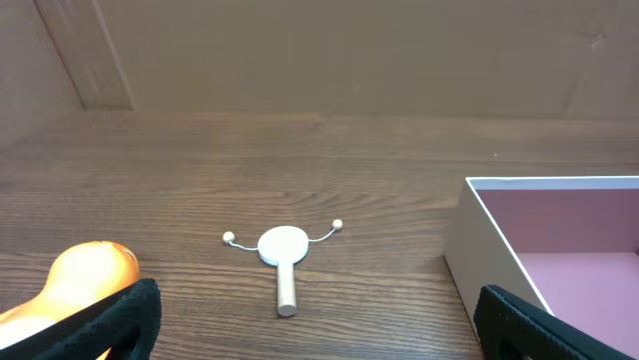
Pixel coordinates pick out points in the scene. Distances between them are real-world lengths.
Operator: Next, the distance between the spot at x=296, y=53 and the spot at x=208, y=127. Roughly is fine. Write numbers in words.
Robot: Twenty centimetres
Operator: Is the spot at x=438, y=17 more remote from the camera than the spot at x=137, y=313?
Robot: Yep
Operator: Let me know the depth of the spot at x=296, y=53. Roughly is fine. Write numbers in words.
Robot: Fifty-six centimetres
Operator: Check the photo: how much farther is the spot at x=277, y=110 than the spot at x=62, y=159? Roughly is fine. Write numbers in words.
Robot: Thirteen centimetres
Operator: Tell me the distance between the camera and the spot at x=485, y=331. Roughly is fine. Write numbers in words.
Robot: Nine centimetres
Operator: The spot at x=438, y=17 from the spot at x=277, y=110, distance? Roughly is fine. Write numbers in words.
Robot: Thirty-two centimetres
Operator: Work out how far the spot at x=208, y=127 is from the camera's viewpoint. Roughly is fine. Write numbers in words.
Robot: Fifty-seven centimetres
